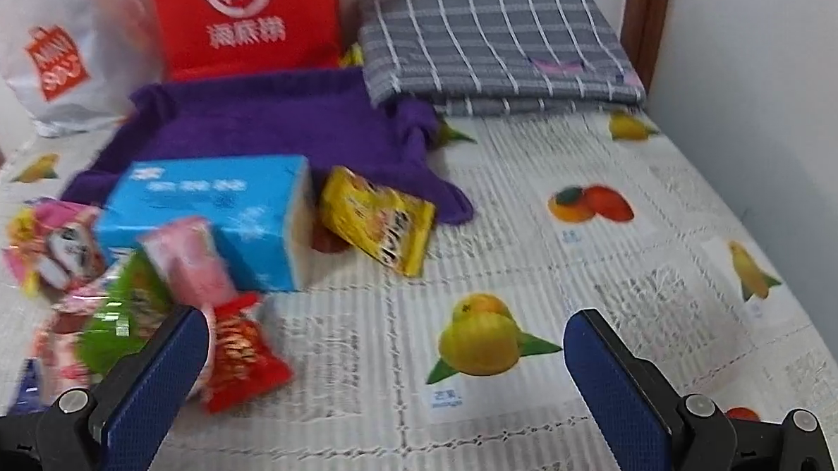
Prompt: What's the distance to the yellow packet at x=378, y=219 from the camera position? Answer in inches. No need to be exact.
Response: 12 in

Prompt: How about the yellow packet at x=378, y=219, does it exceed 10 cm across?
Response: No

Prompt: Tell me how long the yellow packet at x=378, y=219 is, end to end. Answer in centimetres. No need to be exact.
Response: 9 cm

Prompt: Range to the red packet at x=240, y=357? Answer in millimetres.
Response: 228 mm

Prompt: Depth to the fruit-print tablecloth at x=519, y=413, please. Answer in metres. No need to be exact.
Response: 0.21 m

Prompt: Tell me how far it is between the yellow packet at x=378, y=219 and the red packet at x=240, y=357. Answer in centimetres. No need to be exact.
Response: 13 cm

